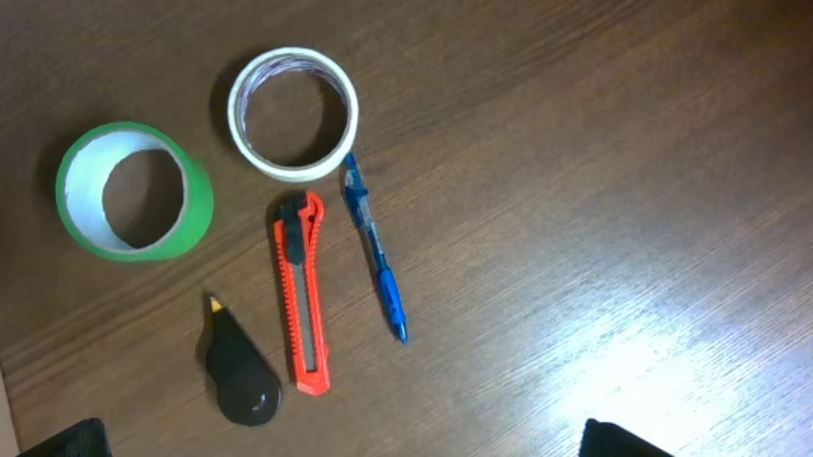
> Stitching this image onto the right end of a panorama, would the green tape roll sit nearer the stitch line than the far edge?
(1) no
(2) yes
2
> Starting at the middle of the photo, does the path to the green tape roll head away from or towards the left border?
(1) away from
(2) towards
2
